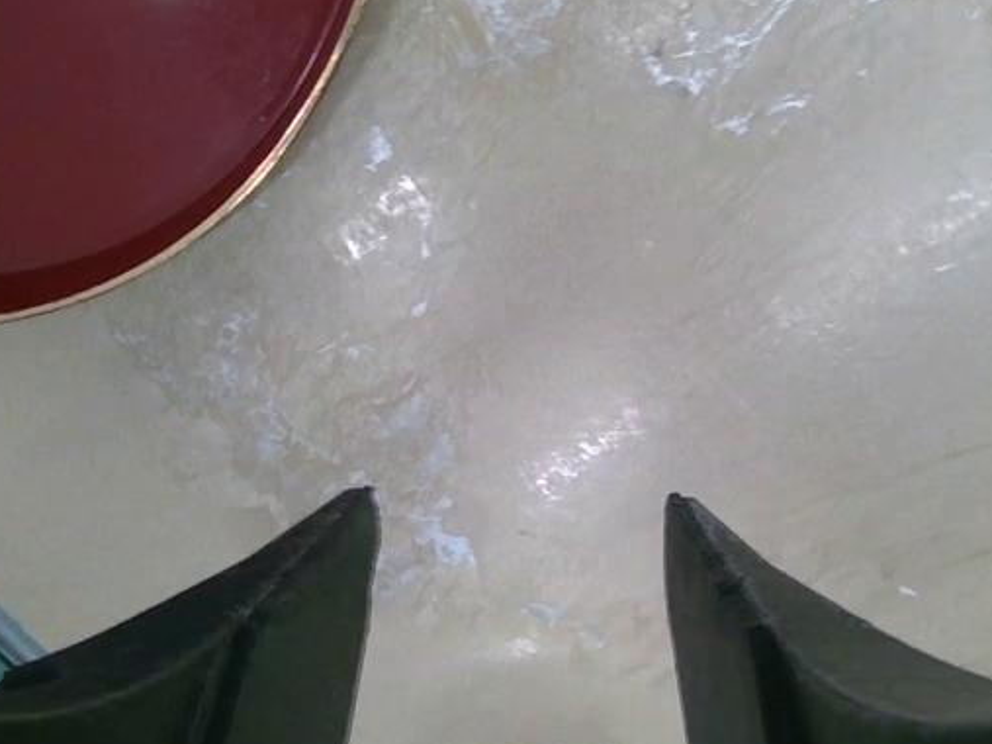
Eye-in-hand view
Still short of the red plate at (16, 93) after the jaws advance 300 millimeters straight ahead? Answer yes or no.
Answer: no
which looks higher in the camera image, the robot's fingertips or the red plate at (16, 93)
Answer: the red plate at (16, 93)
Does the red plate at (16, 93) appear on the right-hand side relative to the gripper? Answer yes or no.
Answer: no
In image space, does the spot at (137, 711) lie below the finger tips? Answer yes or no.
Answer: yes
